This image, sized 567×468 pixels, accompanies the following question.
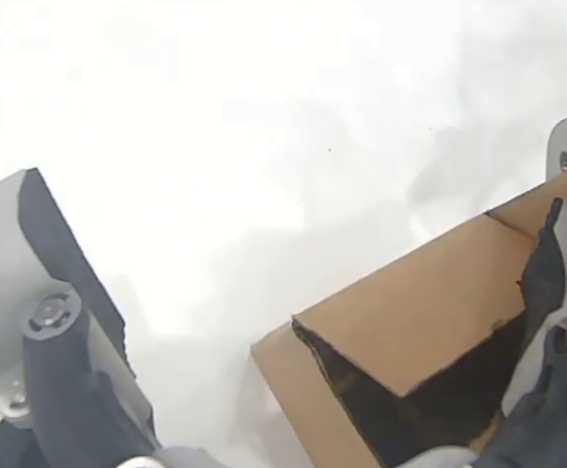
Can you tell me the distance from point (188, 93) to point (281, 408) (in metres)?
0.15

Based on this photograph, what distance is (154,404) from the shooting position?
0.604ft

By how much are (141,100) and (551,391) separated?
0.21 m

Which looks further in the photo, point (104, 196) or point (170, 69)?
point (170, 69)

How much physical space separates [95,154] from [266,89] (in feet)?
0.30

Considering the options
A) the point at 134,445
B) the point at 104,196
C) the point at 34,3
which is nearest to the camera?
the point at 134,445

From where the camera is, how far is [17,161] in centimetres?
20.0

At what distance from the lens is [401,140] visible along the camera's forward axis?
0.25 m

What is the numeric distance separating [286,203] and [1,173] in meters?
0.12

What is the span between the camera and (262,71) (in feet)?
0.81

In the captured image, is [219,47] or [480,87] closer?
[219,47]

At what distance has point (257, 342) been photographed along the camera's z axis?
0.19 meters

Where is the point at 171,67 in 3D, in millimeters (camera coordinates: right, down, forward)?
(-57, -84, 234)

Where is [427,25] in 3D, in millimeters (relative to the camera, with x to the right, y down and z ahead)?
(96, -138, 292)

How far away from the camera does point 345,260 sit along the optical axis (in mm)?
223

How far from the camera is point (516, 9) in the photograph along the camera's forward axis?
323 millimetres

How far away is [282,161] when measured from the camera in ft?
0.76
